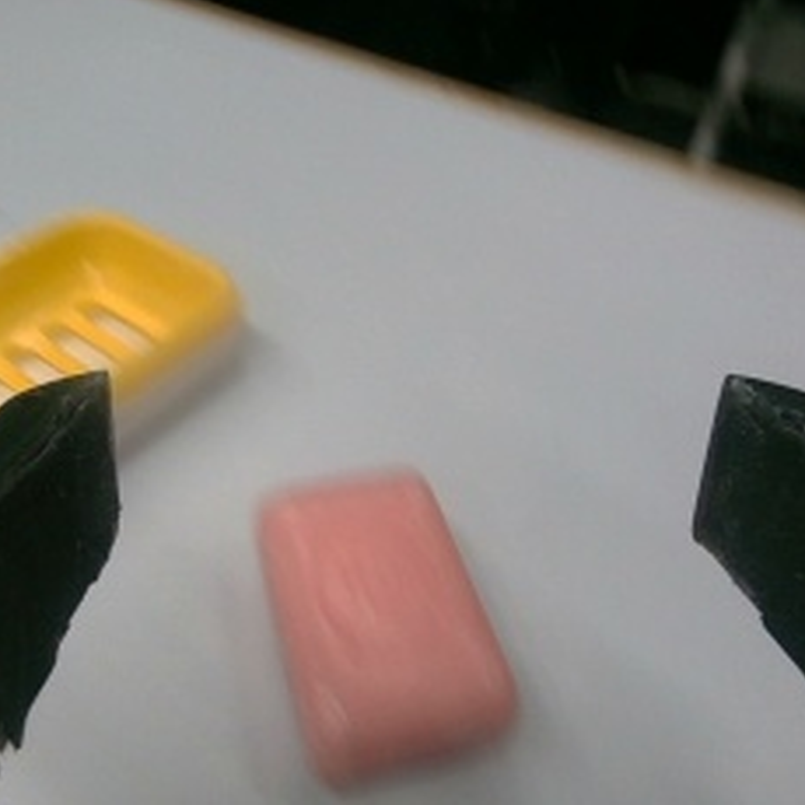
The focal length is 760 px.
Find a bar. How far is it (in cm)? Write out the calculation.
Position in the image: (386, 617)
Endpoints: (282, 649), (476, 591)
Size in the image = √((476 − 282)² + (649 − 591)²) = 202 px
Actual size ≈ 5.2 cm
Depth = focal length × actual size ÷ size in the image = 760 × 5.2 ÷ 202 = 19.6 cm
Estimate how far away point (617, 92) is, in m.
1.658
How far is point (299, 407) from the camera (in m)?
0.285
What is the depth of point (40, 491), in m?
0.075
